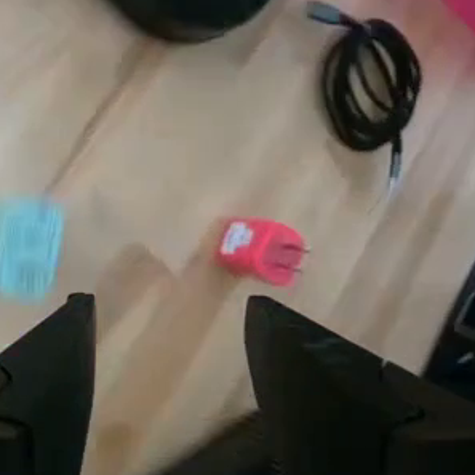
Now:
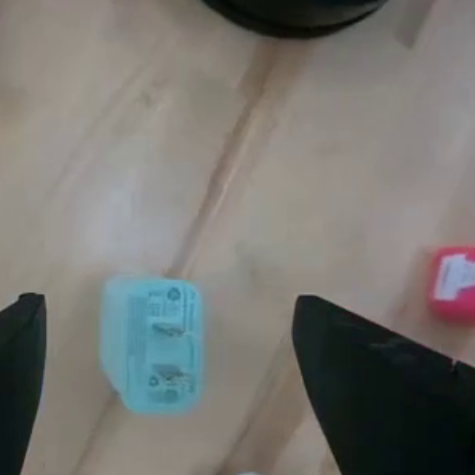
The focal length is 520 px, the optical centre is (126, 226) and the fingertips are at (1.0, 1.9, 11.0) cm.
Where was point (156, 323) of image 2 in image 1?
[27, 239]
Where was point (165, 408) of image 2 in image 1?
[24, 297]
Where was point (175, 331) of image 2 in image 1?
[39, 247]
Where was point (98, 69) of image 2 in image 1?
[9, 27]
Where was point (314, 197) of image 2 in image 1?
[153, 164]
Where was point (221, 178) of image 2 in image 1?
[89, 134]
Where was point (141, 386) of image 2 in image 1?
[10, 280]
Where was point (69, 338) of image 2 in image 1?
out of view
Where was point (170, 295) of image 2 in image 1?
[39, 219]
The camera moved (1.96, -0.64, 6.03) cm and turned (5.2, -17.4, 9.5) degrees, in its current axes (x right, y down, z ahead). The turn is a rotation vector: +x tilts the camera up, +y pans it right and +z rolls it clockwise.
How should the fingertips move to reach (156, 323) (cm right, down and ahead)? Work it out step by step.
In image 1: (27, 239)
Lens distortion: small
Without the rotation = (27, 239) rotated by (-5.2, 17.4, -9.5) degrees = (193, 289)
Parallax in x = 193 − 156 = 37 px
Pixels from centre = 193 − 126 = 67 px
Depth = (focal length × move right − pixels from centre × move ahead) ÷ parallax = (520 × 1.96 − 67 × 6.03) ÷ 37 = (1019.2 − 404.01) ÷ 37 = 615.19 ÷ 37 = 16.6 cm
Right of the camera = (x − centre x) × depth ÷ focal length = (156 − 126) × 16.6 ÷ 520 = 1.0 cm
Down from the camera = (y − centre y) × depth ÷ focal length = (323 − 226) × 16.6 ÷ 520 = 3.1 cm
Offset = (right, down, depth) − fingertips = (1.0, 3.1, 16.6) − (1.0, 1.9, 11.0) = (0.0, 1.2, 5.6) cm
Between the fingers? no
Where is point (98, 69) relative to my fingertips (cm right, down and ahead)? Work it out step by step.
In image 1: (9, 27)
Lens distortion: small
Without the rotation = (9, 27) rotated by (-5.2, 17.4, -9.5) degrees = (144, 92)
Parallax in x = 144 − 98 = 46 px
Pixels from centre = 144 − 126 = 18 px
Depth = (focal length × move right − pixels from centre × move ahead) ÷ parallax = (520 × 1.96 − 18 × 6.03) ÷ 46 = (1019.2 − 108.54) ÷ 46 = 910.66 ÷ 46 = 19.8 cm
Right of the camera = (x − centre x) × depth ÷ focal length = (98 − 126) × 19.8 ÷ 520 = -1.1 cm
Down from the camera = (y − centre y) × depth ÷ focal length = (69 − 226) × 19.8 ÷ 520 = -6.0 cm
Offset = (right, down, depth) − fingertips = (-1.1, -6.0, 19.8) − (1.0, 1.9, 11.0) = (-2.1, -7.9, 8.8) cm
Between the fingers? no
